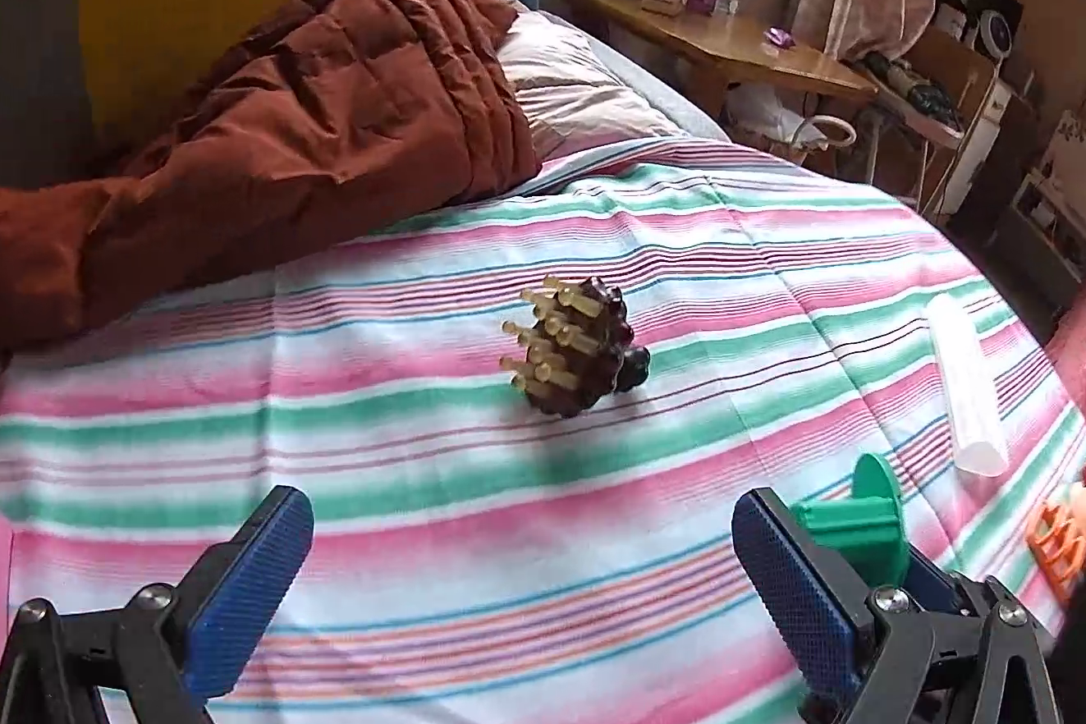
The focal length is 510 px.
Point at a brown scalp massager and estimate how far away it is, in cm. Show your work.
Position in the image: (576, 355)
Edges: (510, 370), (626, 316)
Span in the image = sqrt((626 - 510)**2 + (370 - 316)**2) = 128 px
Actual span ~ 5.7 cm
Depth = focal length * actual span / span in the image = 510 * 5.7 / 128 = 22.7 cm
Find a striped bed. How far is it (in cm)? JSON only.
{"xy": [403, 440], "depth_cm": 21.5}
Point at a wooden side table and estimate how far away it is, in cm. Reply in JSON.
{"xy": [722, 42], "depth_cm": 71.5}
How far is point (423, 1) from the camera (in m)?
0.330
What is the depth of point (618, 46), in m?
0.845
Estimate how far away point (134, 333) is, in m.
0.232
